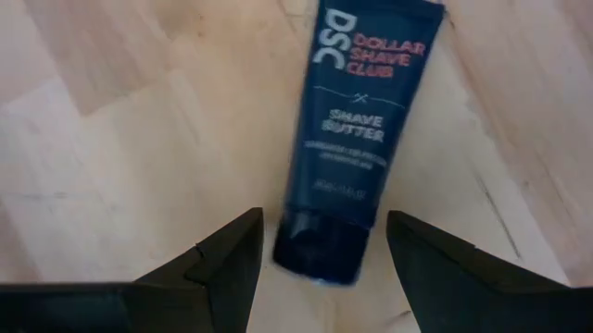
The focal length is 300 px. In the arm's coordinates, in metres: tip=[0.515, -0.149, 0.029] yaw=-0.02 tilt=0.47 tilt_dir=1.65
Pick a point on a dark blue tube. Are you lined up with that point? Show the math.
Dark blue tube: at (358, 139)
Spot straight below the gripper: (326, 221)
Error right in the image ≈ 0.009 m
Error up in the image ≈ 0.026 m
Image right, in the arm's axes = (cos(yaw), sin(yaw)) = (cos(-0.02), sin(-0.02)) = (1.000, -0.020)
Image up, in the arm's axes = (-sin(yaw), cos(yaw)) = (0.020, 1.000)
Move = error right × image right + error up × image up = 0.009 × (1.000, -0.020) + 0.026 × (0.020, 1.000) = (0.010, 0.026) m
Target = tip + move = (0.515, -0.149) + (0.010, 0.026) = (0.525, -0.123) m
Length of the move = √(0.010² + 0.026²) = 0.028 m
Lined up (within 0.02 m)? 0.028 ≥ 0.02, so no
